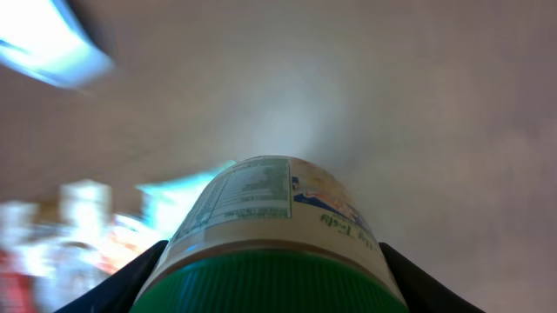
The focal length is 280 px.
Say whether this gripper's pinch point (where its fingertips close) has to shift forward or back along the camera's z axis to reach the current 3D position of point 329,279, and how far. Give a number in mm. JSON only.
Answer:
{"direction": "back", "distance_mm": 38}

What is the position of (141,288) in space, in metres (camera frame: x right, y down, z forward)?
(-0.033, 0.032, 0.068)

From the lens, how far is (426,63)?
14.89 inches

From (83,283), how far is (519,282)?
0.574m

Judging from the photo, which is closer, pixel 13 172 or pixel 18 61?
pixel 18 61

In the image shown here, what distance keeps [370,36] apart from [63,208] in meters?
0.504

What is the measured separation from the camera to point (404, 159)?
371 mm

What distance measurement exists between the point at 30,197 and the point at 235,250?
0.505m

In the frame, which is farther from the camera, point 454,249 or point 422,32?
point 422,32

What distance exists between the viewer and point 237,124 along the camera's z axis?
15.58 inches

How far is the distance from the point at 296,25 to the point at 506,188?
1.150 feet

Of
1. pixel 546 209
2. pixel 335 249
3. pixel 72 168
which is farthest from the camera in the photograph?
pixel 72 168

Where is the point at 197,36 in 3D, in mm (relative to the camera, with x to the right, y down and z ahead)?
(-115, -174, 412)

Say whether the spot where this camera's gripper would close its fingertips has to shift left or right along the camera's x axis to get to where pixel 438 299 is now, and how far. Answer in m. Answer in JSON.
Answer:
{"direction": "right", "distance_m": 0.035}

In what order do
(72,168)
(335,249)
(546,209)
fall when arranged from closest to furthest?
(335,249)
(546,209)
(72,168)

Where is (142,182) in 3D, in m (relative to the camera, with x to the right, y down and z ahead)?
(-0.191, 0.038, 0.402)

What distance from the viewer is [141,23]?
0.422 metres

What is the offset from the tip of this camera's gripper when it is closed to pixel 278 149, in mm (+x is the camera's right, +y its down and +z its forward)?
(3, -44, 293)

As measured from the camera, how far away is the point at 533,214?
35.0 cm

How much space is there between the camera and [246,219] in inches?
2.74

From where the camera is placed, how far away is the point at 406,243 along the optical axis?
1.186 ft

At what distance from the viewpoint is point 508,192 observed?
13.98 inches

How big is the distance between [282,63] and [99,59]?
0.263 meters

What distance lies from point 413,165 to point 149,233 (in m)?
0.364

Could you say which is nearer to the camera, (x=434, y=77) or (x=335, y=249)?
(x=335, y=249)

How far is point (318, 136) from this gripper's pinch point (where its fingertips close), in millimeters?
301

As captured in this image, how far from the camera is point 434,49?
37.8 centimetres
